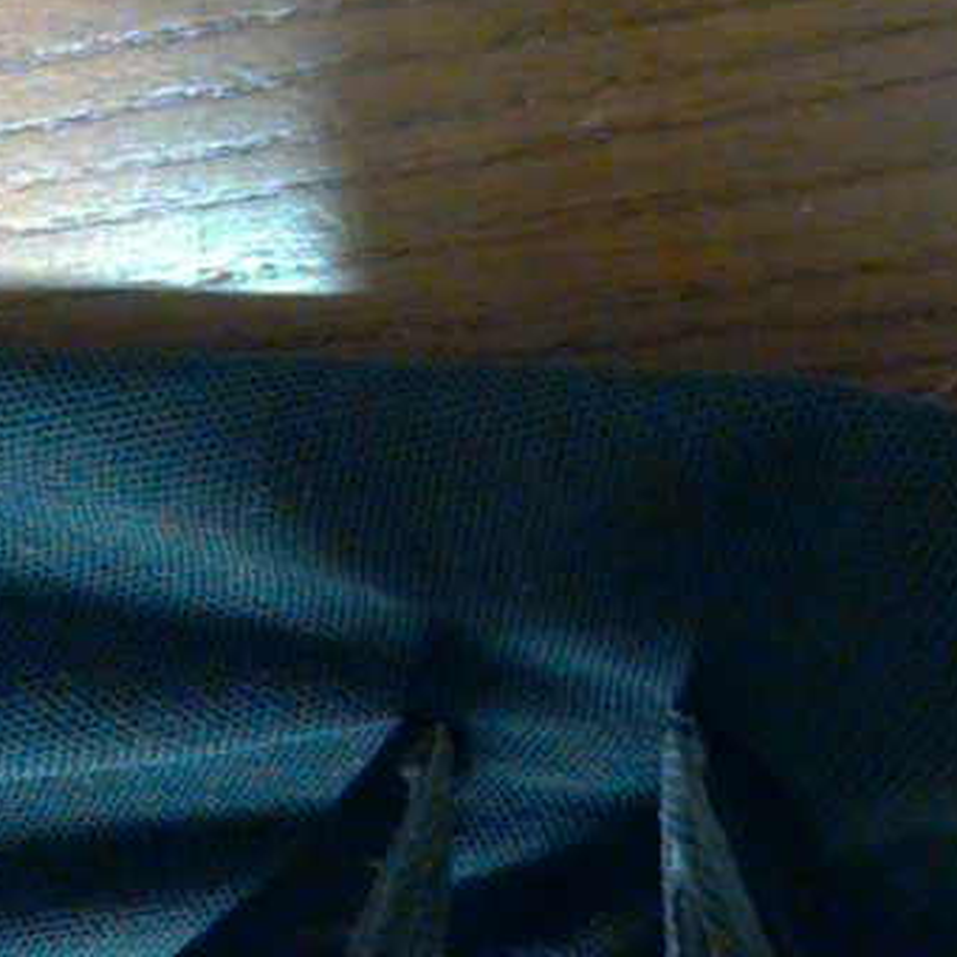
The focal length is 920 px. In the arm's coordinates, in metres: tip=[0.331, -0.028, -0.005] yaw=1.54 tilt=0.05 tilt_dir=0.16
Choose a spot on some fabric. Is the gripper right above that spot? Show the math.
Fabric: at (80, 588)
Where the gripper would land: (557, 781)
Offset right in the image ≈ -0.045 m
Offset up in the image ≈ 0.024 m
Image right, in the arm's axes = (cos(yaw), sin(yaw)) = (cos(1.54), sin(1.54)) = (0.031, 1.000)
Image up, in the arm's axes = (-sin(yaw), cos(yaw)) = (-1.000, 0.031)
Move = offset right * image right + offset up * image up = -0.045 * (0.031, 1.000) + 0.024 * (-1.000, 0.031) = (-0.025, -0.044) m
Goal = tip + move = (0.331, -0.028) + (-0.025, -0.044) = (0.306, -0.072) m
Distance to move = sqrt((-0.025)^2 + (-0.044)^2) = 0.051 m
Lined up (within 0.02 m)? 0.051 >= 0.02, so no
